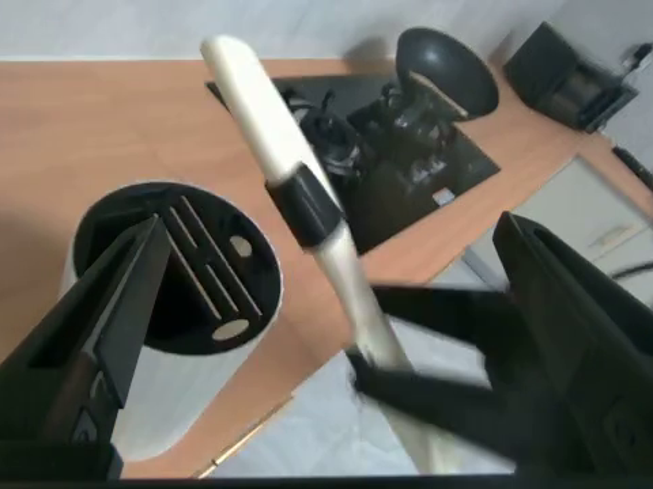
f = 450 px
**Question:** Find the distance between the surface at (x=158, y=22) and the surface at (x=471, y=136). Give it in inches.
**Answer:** Roughly 30.4 in in a straight line.

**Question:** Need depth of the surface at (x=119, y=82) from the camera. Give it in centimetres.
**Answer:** Looks like 65.6 cm.

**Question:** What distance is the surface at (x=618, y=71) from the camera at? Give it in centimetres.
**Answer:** Depth: 172.4 cm.

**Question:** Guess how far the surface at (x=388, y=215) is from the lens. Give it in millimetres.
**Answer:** The depth is 727 mm.

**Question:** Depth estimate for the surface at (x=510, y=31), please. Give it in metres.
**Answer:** I'd say 1.554 m.

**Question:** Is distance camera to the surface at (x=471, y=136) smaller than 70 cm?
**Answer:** No

